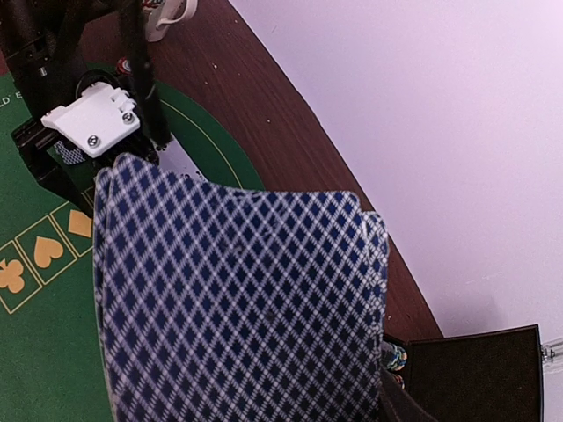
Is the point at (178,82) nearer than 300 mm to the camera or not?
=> No
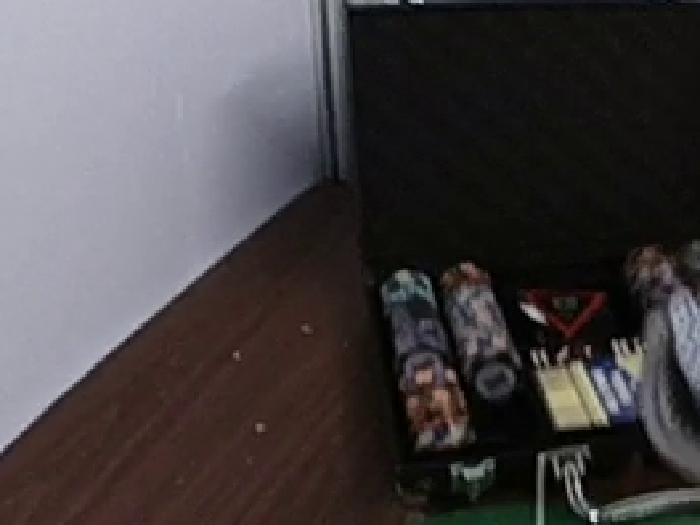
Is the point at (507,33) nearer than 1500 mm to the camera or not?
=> Yes
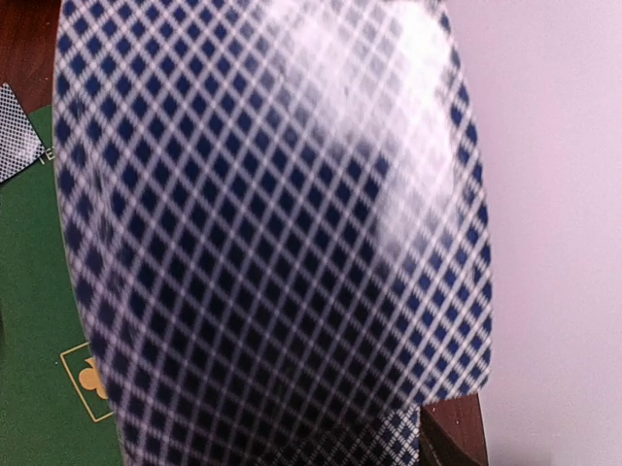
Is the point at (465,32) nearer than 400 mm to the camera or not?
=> No
